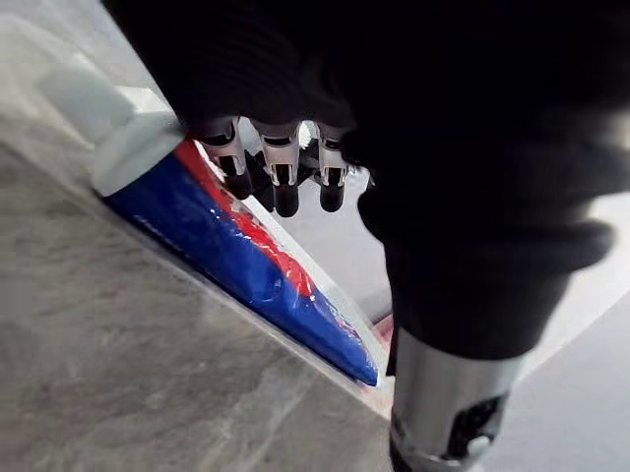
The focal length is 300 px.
Where along the depth axis is the spot at pixel column 159, row 384, counting from the camera? Tell me briefly. Answer: Somewhere near 102 mm.
Which one is farther, camera-wise: the spot at pixel column 27, row 66 or the spot at pixel column 31, row 226? Tell me briefly. Answer: the spot at pixel column 27, row 66
How much distance separates the camera from the spot at pixel column 317, row 83? Tell me briefly. Answer: I'd estimate 58 mm.
What is the Euclidean distance between the spot at pixel column 31, row 226 and the spot at pixel column 159, row 384? Tell me briefly. Answer: approx 64 mm
